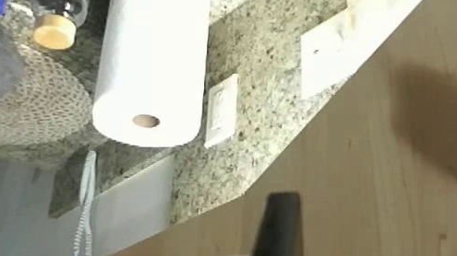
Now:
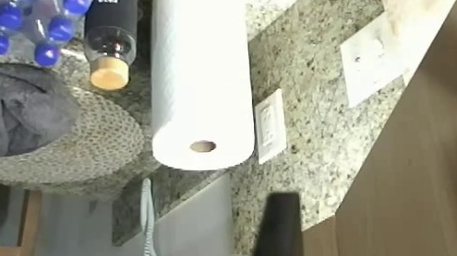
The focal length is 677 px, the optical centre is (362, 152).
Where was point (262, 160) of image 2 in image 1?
[208, 144]
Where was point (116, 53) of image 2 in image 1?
[65, 12]
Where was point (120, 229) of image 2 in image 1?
[59, 200]
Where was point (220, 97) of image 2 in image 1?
[169, 71]
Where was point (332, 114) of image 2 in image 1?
[284, 105]
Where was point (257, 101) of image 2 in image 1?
[211, 84]
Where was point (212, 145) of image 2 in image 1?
[156, 121]
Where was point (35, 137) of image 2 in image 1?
out of view
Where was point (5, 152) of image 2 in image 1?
out of view
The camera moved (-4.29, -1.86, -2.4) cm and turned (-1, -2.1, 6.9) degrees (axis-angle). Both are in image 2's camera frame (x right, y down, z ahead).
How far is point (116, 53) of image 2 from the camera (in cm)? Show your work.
Match in image 1: (65, 12)
Lens distortion: small
Without the rotation = (65, 12) rotated by (1, 2.1, -6.9) degrees = (78, 37)
Shift in x = 78 - 116 = -38 px
Pixels from centre = 78 - 362 = -284 px
Depth = (focal length * move right - pixels from centre * move ahead) / shift = (677 * (-4.29) - (-284) * (-2.4)) / (-38) = (-2904.33 - 681.6) / (-38) = -3585.93 / (-38) = 94.4 cm
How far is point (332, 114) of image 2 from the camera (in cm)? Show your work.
Match in image 1: (284, 105)
Lens distortion: small
Without the rotation = (284, 105) rotated by (1, 2.1, -6.9) degrees = (303, 102)
Shift in x = 303 - 332 = -29 px
Pixels from centre = 303 - 362 = -59 px
Depth = (focal length * move right - pixels from centre * move ahead) / shift = (677 * (-4.29) - (-59) * (-2.4)) / (-29) = (-2904.33 - 141.6) / (-29) = -3045.93 / (-29) = 105.0 cm
